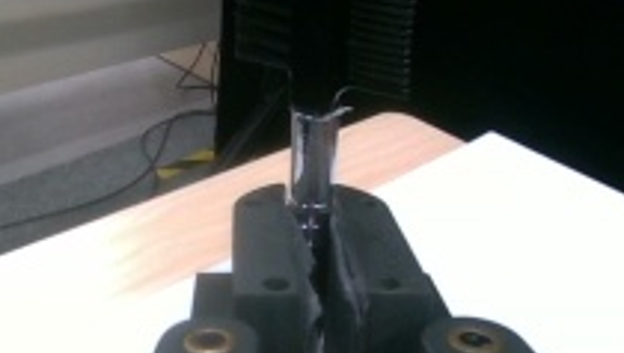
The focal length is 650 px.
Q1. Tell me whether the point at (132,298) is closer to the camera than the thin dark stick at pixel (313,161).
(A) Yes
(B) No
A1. (B)

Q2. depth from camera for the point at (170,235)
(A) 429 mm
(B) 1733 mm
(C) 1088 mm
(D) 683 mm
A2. (A)

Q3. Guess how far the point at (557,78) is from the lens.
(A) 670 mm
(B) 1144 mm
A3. (B)

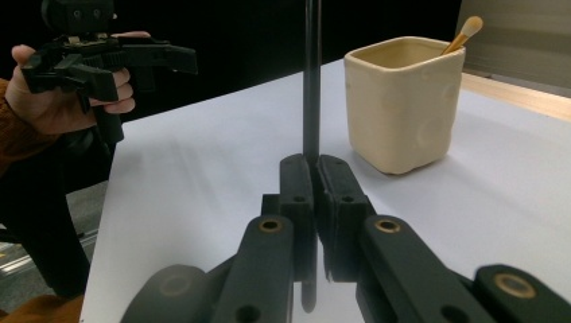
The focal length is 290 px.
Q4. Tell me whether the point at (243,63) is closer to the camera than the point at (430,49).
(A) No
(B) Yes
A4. (A)

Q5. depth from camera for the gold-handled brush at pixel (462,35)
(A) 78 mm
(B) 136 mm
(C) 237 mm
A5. (C)

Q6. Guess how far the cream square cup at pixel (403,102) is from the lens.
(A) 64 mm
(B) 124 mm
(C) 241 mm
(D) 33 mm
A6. (C)

